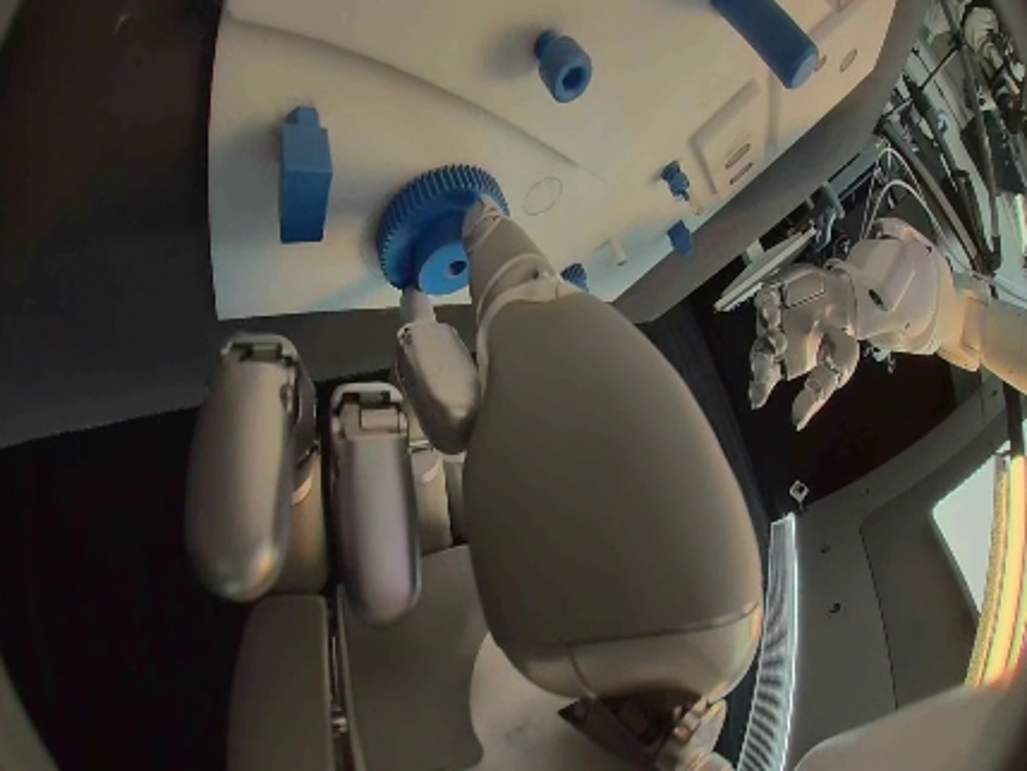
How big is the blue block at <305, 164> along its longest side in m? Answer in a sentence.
The object referred to as the blue block at <305, 164> is roughly 0.030 metres long.

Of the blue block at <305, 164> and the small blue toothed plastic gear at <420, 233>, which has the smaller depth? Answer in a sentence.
Between the blue block at <305, 164> and the small blue toothed plastic gear at <420, 233>, the one closer to the camera is the blue block.

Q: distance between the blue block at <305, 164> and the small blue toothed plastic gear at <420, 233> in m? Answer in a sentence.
Between the blue block at <305, 164> and the small blue toothed plastic gear at <420, 233>, the distance is 0.063 metres.

